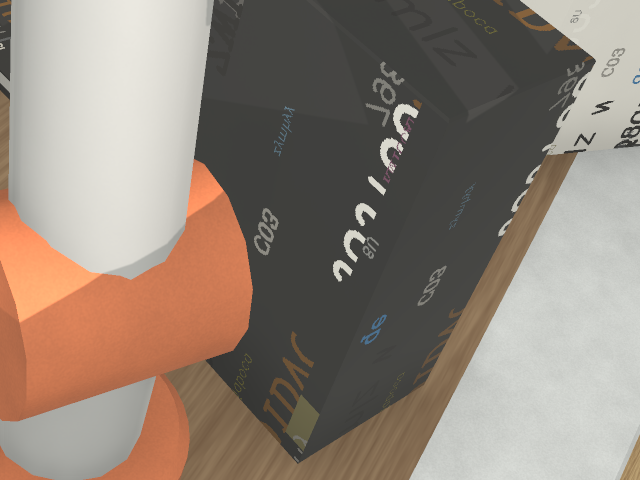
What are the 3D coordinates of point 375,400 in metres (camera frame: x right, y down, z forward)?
(0.020, 0.058, 0.417)

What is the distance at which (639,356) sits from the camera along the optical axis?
49.3 centimetres

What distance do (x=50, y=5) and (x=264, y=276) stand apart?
157mm

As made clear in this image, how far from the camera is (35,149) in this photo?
10.42 inches

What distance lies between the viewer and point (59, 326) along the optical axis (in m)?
0.28

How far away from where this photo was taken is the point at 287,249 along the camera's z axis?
367 millimetres

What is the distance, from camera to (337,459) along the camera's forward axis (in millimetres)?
412

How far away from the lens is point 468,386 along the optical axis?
0.46 m

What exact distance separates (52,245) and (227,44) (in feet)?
0.34

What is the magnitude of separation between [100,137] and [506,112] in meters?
0.12

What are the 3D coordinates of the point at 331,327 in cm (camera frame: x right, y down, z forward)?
(0.4, 2.7, 36.4)

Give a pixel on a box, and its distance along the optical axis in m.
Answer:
[369, 185], 0.328 m

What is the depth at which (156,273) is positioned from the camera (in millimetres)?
288

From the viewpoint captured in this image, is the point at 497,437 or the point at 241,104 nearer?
the point at 241,104

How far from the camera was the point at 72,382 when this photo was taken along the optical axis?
28.4 cm

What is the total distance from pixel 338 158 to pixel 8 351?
10.9cm

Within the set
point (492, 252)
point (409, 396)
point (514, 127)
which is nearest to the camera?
point (514, 127)

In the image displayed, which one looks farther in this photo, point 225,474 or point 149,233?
point 225,474
